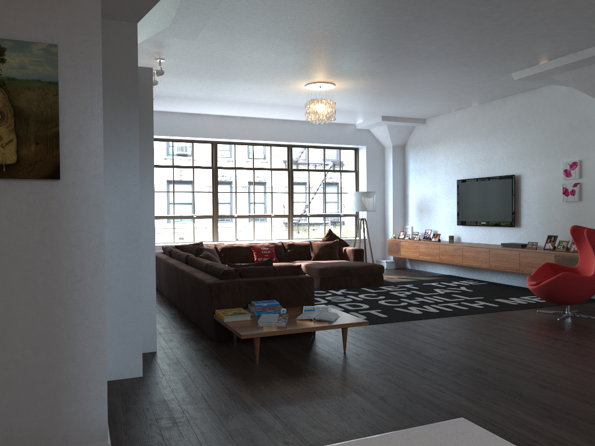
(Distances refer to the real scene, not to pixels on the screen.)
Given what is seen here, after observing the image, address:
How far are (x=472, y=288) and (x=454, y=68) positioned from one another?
3.26 meters

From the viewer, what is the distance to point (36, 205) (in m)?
2.30

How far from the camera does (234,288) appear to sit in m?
4.72

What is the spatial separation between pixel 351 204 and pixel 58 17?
321 inches

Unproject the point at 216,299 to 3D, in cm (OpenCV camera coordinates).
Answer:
(-73, 69, 465)

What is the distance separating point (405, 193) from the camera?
424 inches

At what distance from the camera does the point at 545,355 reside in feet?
13.8

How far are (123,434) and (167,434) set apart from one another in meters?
0.23

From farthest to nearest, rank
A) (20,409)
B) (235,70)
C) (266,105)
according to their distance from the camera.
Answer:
1. (266,105)
2. (235,70)
3. (20,409)

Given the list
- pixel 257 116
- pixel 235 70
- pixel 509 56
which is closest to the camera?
pixel 509 56

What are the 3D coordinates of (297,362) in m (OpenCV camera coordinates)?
(0.00, 1.10, 4.04)

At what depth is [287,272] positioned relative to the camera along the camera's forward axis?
515 centimetres

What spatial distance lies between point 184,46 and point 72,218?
147 inches

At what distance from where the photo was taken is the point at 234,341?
457 centimetres

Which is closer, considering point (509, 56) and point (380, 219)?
point (509, 56)

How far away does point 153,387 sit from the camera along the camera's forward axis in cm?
349

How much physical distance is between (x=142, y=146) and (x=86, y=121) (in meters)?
1.99

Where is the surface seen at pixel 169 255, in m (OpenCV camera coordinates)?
(-1.87, 0.47, 7.57)

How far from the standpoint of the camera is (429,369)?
12.6 ft

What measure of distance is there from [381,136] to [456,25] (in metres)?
5.63

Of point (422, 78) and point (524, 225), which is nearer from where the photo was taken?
point (422, 78)

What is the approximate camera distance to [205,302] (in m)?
4.79

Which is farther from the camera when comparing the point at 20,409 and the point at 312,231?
the point at 312,231
